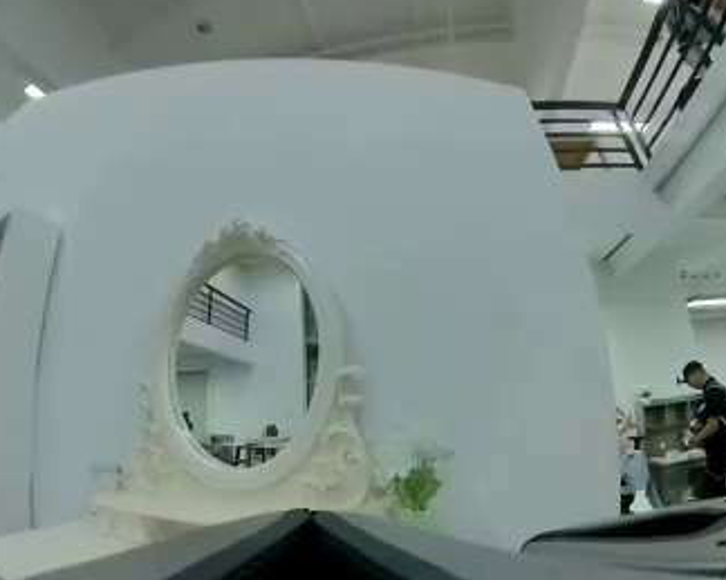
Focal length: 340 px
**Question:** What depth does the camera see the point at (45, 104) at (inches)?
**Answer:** 68.7 in

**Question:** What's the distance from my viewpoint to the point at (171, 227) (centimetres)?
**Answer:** 103.2 cm

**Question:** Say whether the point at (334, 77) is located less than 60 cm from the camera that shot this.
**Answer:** No

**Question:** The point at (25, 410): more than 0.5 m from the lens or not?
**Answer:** Yes

